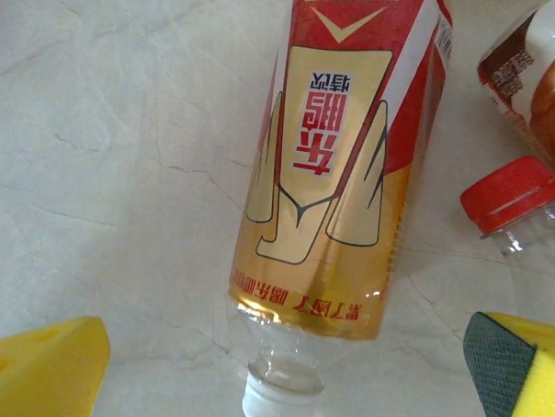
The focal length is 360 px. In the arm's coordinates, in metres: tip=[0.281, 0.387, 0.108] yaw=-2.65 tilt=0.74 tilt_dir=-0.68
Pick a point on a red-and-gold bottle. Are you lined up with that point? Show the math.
Red-and-gold bottle: at (331, 159)
Where the gripper would land if lowered straight down: (315, 320)
Offset right in the image ≈ 0.008 m
Offset up in the image ≈ 0.053 m
Image right, in the arm's axes = (cos(yaw), sin(yaw)) = (cos(-2.65), sin(-2.65)) = (-0.882, -0.472)
Image up, in the arm's axes = (-sin(yaw), cos(yaw)) = (0.472, -0.882)
Move = offset right * image right + offset up * image up = 0.008 * (-0.882, -0.472) + 0.053 * (0.472, -0.882) = (0.018, -0.051) m
Target = tip + move = (0.281, 0.387) + (0.018, -0.051) = (0.299, 0.336) m
Distance to move = sqrt(0.018^2 + (-0.051)^2) = 0.054 m
Lined up (within 0.02 m)? 0.054 >= 0.02, so no
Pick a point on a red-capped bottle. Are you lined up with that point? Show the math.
Red-capped bottle: at (513, 194)
Where the gripper would land if lowered straight down: (315, 320)
Offset right in the image ≈ 0.066 m
Offset up in the image ≈ 0.041 m
Image right, in the arm's axes = (cos(yaw), sin(yaw)) = (cos(-2.65), sin(-2.65)) = (-0.882, -0.472)
Image up, in the arm's axes = (-sin(yaw), cos(yaw)) = (0.472, -0.882)
Move = offset right * image right + offset up * image up = 0.066 * (-0.882, -0.472) + 0.041 * (0.472, -0.882) = (-0.039, -0.067) m
Target = tip + move = (0.281, 0.387) + (-0.039, -0.067) = (0.242, 0.320) m
Distance to move = sqrt((-0.039)^2 + (-0.067)^2) = 0.078 m
Lined up (within 0.02 m)? 0.078 >= 0.02, so no
